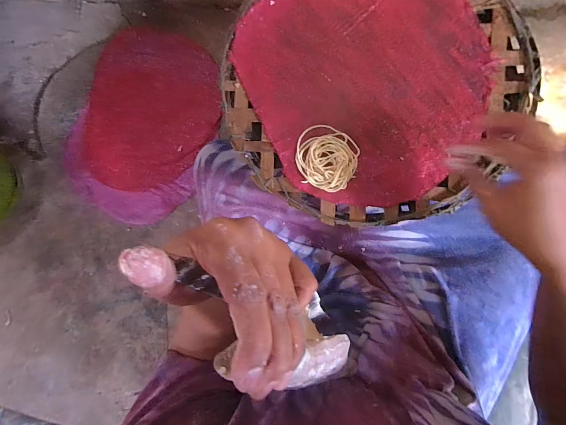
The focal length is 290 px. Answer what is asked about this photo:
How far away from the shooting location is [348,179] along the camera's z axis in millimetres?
376

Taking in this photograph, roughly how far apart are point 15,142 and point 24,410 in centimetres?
62.1

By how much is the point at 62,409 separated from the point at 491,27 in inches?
40.87

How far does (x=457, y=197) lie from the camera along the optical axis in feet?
1.21

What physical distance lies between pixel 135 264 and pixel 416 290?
430 millimetres

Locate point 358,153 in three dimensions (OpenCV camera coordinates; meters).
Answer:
(0.099, -0.078, 0.386)

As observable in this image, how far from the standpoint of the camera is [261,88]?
40.4 cm

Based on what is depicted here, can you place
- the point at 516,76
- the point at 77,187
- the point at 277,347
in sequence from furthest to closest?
the point at 77,187 → the point at 516,76 → the point at 277,347

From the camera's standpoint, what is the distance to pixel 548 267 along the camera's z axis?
10.40 inches

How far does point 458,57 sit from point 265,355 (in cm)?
44.8

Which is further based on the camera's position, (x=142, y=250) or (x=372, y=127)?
(x=372, y=127)

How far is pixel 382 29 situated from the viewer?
16.02 inches

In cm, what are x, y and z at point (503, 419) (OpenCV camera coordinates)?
(36.2, 33.9, 49.1)

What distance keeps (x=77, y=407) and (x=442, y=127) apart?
2.870ft

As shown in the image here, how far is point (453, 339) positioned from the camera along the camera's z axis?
0.42 m

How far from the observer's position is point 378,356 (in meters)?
0.38

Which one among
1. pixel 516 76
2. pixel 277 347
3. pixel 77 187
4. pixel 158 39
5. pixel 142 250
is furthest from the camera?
pixel 158 39

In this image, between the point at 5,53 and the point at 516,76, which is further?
the point at 5,53

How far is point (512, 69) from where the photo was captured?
385 mm

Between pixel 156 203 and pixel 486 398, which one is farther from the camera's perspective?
pixel 156 203

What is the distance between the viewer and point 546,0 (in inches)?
24.67

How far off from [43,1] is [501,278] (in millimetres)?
1264

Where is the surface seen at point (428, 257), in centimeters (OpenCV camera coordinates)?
(22.9, 7.0, 46.7)
